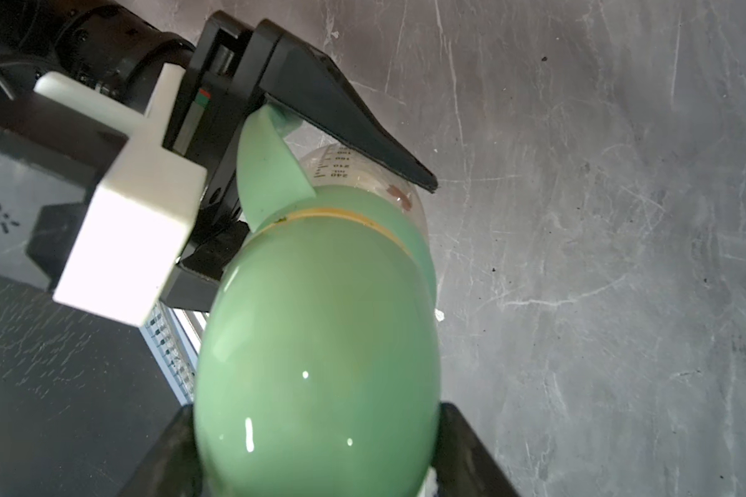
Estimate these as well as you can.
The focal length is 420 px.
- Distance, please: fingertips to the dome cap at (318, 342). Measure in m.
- approx. 0.030 metres
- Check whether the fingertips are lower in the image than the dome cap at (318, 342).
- yes
